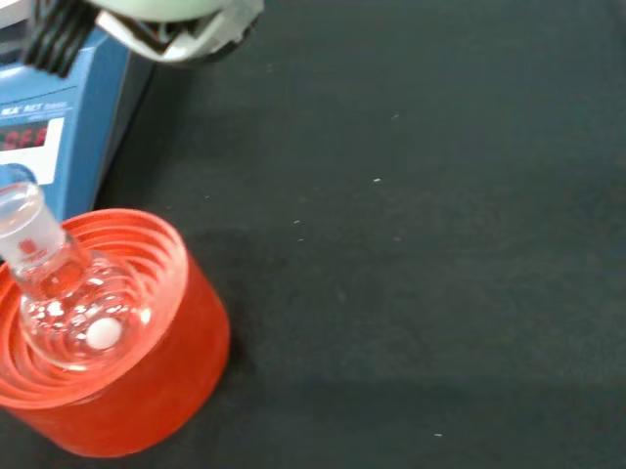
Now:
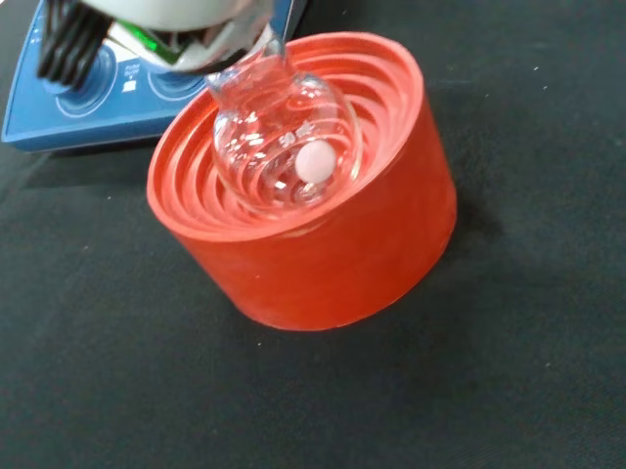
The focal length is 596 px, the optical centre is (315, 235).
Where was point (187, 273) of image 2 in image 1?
hidden
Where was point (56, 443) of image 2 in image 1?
out of view
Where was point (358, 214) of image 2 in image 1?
[132, 380]
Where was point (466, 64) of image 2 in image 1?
[249, 211]
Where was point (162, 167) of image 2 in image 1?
out of view
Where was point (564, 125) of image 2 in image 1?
[310, 277]
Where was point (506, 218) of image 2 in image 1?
[260, 356]
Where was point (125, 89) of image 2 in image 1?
out of view
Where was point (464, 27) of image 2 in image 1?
[251, 174]
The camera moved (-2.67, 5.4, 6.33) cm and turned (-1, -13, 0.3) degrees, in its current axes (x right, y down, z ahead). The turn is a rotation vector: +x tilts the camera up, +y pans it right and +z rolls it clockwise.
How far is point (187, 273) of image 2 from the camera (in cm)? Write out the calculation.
In image 1: hidden, so can't triangulate
Depth ≈ 23.6 cm
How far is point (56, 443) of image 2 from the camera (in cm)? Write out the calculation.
In image 1: out of view, so can't triangulate
Depth ≈ 20.5 cm
